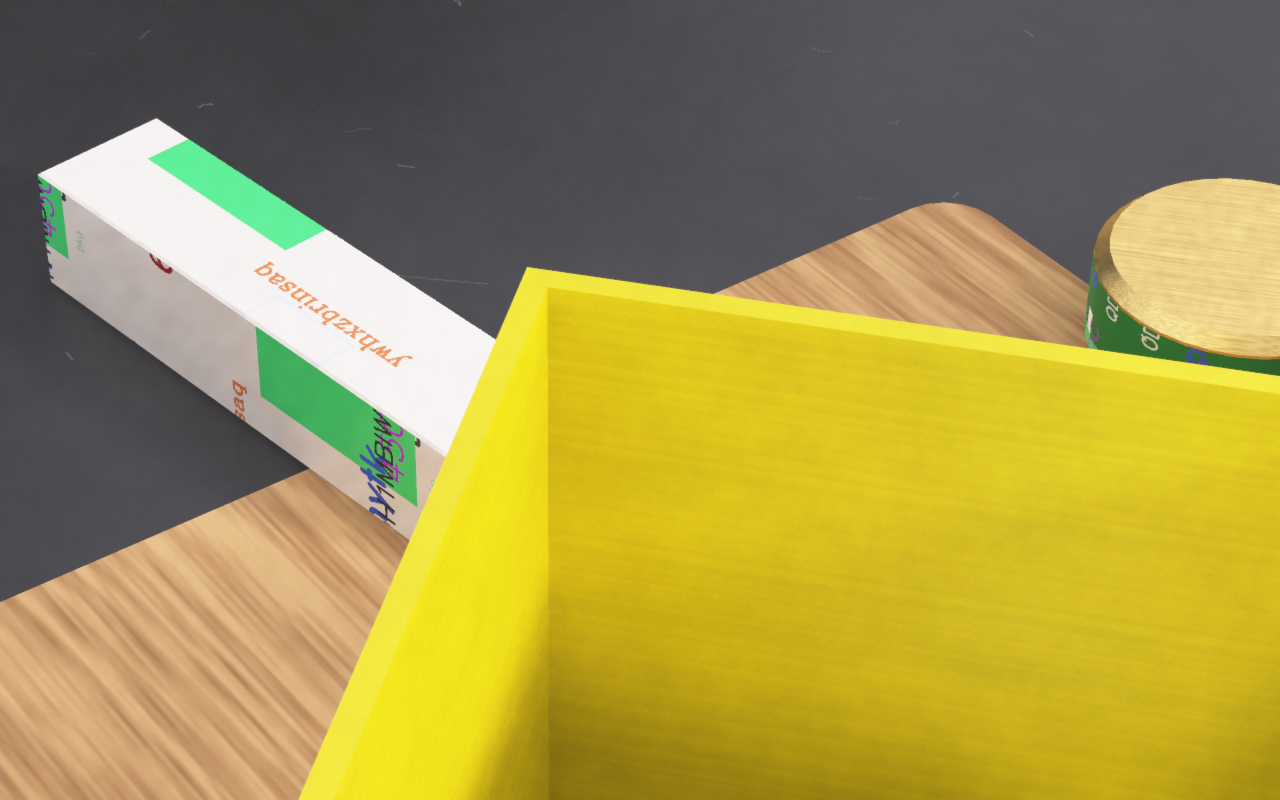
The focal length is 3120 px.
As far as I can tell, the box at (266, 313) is 85 cm from the camera.
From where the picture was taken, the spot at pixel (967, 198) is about 97 cm away.
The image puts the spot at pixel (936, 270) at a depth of 94 cm.
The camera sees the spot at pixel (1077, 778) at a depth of 70 cm.
